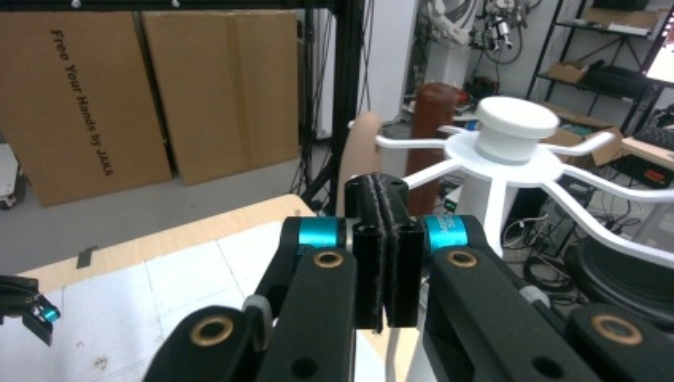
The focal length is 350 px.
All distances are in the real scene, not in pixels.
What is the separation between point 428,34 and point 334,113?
1.728m

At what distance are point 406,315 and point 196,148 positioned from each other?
6.571ft

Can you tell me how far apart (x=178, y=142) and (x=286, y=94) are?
0.661 metres

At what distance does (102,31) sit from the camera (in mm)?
1501

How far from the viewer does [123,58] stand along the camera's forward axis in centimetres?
159.2

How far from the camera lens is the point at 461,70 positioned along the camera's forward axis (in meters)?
2.951

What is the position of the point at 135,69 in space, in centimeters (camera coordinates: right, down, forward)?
(-96.4, -57.8, 164.2)

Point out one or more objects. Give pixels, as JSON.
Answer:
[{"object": "pale handle", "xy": [360, 159]}]

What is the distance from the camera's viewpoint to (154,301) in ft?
1.821

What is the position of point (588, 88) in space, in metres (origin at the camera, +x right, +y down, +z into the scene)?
(1.833, -0.740, 2.496)

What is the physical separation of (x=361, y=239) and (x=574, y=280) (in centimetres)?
112.7

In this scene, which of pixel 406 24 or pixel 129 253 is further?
pixel 406 24

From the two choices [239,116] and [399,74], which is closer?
[239,116]

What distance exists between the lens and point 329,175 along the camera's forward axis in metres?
1.631

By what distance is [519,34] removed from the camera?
293.9 cm

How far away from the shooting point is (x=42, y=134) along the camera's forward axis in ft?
5.145

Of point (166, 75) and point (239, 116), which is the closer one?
point (166, 75)

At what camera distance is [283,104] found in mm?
2060
